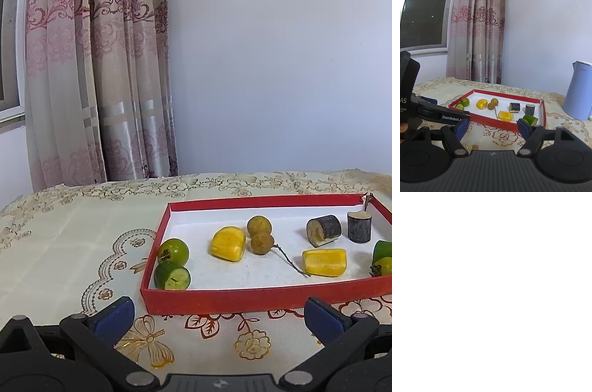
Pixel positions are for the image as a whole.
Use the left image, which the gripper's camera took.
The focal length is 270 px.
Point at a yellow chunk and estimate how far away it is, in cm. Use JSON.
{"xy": [228, 243], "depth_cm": 30.6}
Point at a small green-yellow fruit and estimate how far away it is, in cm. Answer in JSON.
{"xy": [387, 266], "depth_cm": 23.8}
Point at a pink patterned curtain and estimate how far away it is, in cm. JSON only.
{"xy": [96, 95], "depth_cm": 73.1}
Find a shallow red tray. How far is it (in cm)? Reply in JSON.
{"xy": [280, 296], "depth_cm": 23.1}
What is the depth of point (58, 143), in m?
0.69
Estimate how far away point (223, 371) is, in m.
0.19
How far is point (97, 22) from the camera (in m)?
0.59
